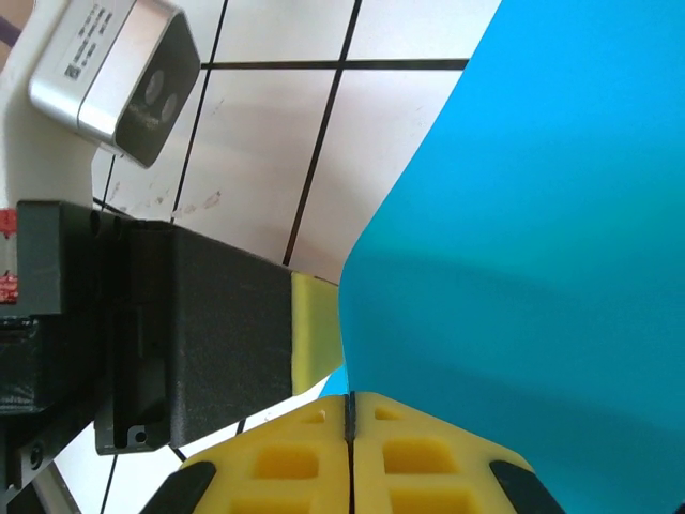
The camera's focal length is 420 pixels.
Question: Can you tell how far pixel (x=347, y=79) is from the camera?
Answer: about 16.9 centimeters

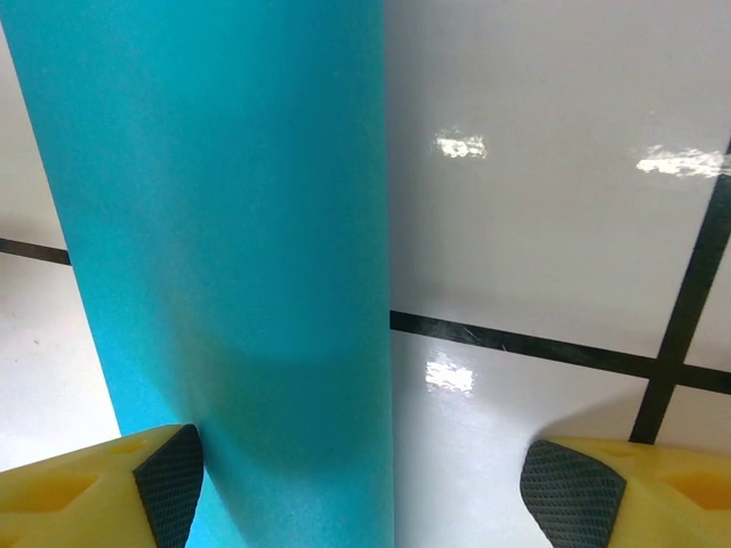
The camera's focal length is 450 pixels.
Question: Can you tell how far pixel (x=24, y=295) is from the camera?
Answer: about 11.2 centimeters

